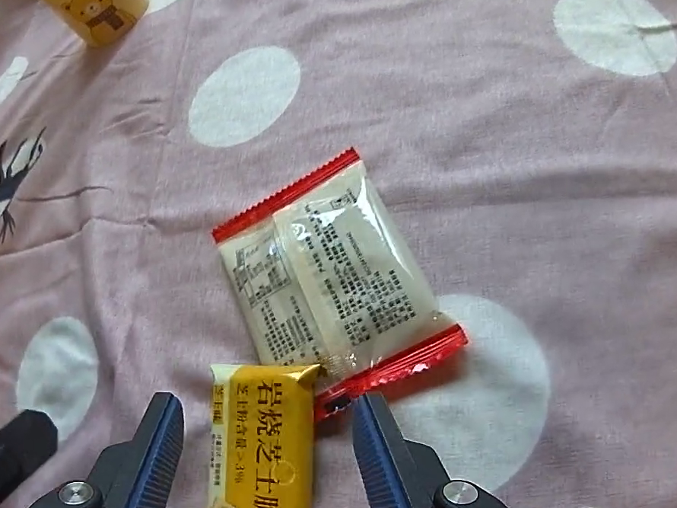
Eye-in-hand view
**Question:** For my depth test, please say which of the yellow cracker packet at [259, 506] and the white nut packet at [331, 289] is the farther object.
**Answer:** The white nut packet.

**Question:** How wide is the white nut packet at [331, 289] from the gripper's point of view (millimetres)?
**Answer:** Approximately 65 mm.

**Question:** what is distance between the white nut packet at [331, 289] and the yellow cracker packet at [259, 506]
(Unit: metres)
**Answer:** Approximately 0.078 m.

